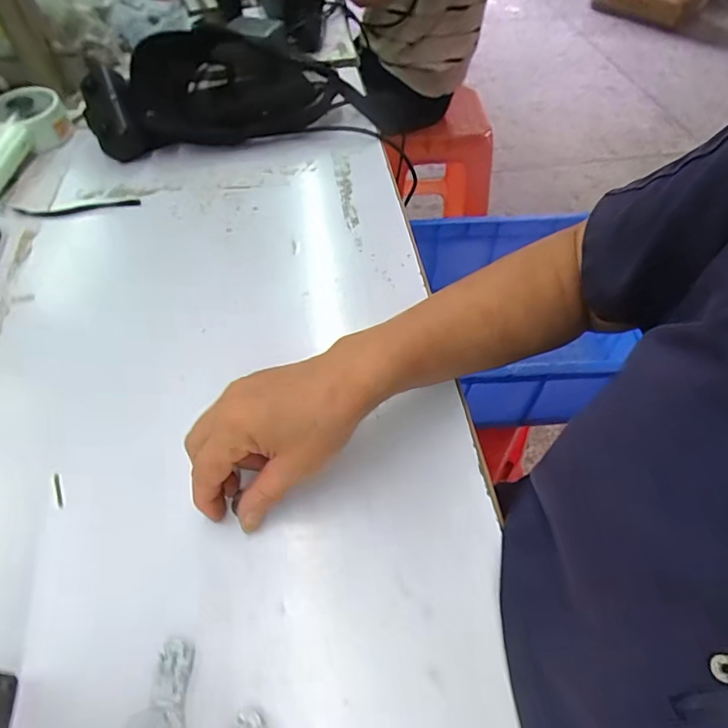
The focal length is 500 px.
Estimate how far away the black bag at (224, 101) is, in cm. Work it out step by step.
Opposite edges: (85, 109), (327, 69)
Physical size ≈ 29.2 cm
Size in the image = √((327 − 85)² + (109 − 69)²) = 245 px
Distance = focal length × physical size / size in the image = 500 × 29.2 / 245 = 59.6 cm
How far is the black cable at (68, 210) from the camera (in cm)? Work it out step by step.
Opposite edges: (15, 213), (141, 204)
Physical size ≈ 13.0 cm
Size in the image = √((141 − 15)² + (213 − 204)²) = 126 px
Distance = focal length × physical size / size in the image = 500 × 13.0 / 126 = 51.6 cm
